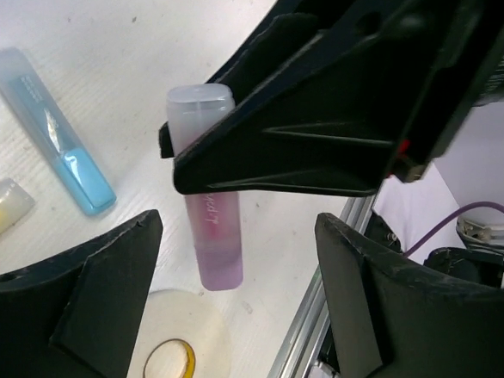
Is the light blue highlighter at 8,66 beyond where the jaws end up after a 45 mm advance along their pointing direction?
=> yes
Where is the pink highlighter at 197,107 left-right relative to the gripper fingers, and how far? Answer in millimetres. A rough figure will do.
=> left by 12 mm
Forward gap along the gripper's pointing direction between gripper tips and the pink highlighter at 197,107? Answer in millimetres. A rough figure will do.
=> ~8 mm
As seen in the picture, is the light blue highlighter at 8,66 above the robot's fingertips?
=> yes
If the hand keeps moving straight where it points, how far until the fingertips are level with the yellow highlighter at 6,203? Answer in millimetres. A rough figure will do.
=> ~33 mm
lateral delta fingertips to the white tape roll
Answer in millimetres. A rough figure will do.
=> left by 51 mm
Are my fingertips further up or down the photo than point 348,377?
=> up
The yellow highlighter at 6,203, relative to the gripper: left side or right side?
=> left
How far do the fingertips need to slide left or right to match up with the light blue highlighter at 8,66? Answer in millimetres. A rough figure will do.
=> left by 149 mm
